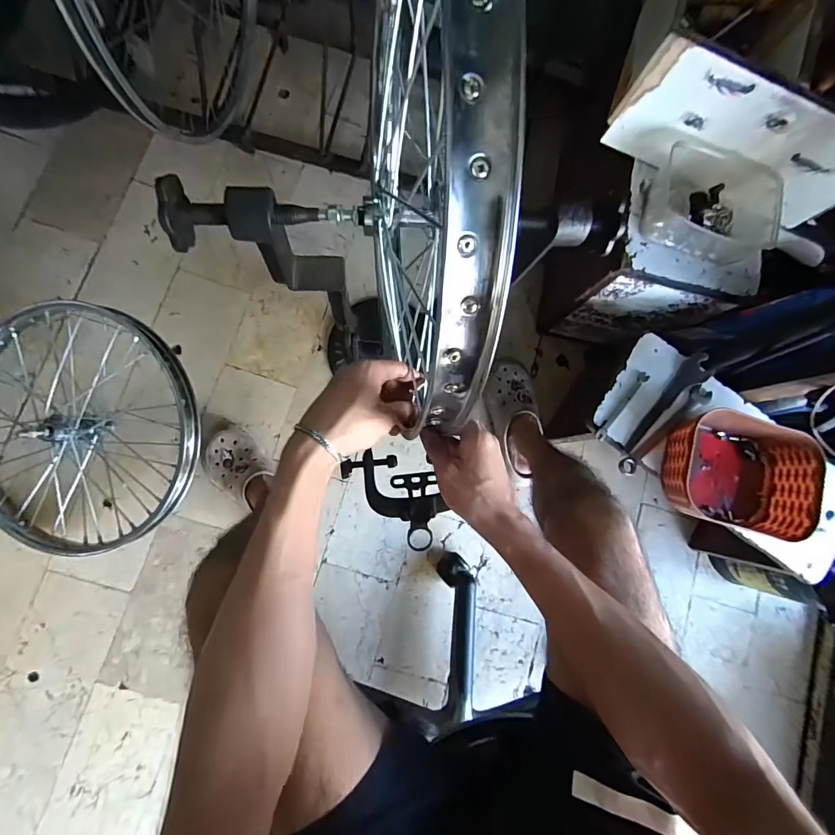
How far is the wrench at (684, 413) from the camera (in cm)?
64.5
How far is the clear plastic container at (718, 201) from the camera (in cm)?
60.6
